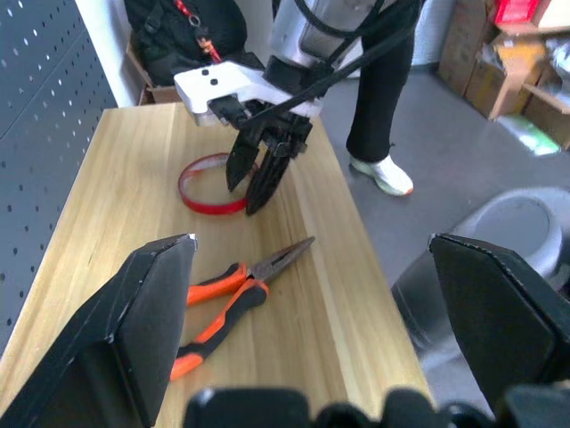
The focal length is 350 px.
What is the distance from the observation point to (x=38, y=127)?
323 mm

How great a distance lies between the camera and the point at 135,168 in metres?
0.393

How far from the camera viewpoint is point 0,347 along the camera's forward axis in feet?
0.798

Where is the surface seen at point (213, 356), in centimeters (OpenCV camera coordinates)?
(-5.1, 9.9, 24.7)

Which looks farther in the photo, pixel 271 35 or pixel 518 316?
pixel 271 35

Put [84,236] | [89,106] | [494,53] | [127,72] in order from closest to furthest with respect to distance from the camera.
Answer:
[84,236]
[89,106]
[127,72]
[494,53]

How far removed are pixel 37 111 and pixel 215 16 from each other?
0.854m

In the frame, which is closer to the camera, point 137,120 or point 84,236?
point 84,236

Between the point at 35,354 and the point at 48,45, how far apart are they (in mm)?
301

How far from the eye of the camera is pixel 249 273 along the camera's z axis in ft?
0.915

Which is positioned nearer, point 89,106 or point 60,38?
point 60,38

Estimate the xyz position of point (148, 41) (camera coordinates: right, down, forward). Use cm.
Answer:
(-40.5, -51.7, 102.8)

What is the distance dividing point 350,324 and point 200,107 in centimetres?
19.2

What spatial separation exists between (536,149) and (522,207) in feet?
4.443

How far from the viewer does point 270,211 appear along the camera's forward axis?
0.345m

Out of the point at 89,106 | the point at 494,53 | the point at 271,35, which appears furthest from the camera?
the point at 494,53

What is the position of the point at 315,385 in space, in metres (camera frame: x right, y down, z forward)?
(0.020, 0.113, 0.233)

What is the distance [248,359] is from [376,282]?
11.9 centimetres

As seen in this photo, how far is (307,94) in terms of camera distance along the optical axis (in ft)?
0.820

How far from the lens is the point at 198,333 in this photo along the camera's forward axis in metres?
0.258

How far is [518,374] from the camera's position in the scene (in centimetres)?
6.8

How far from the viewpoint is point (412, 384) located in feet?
0.767

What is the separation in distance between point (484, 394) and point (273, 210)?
0.276 meters
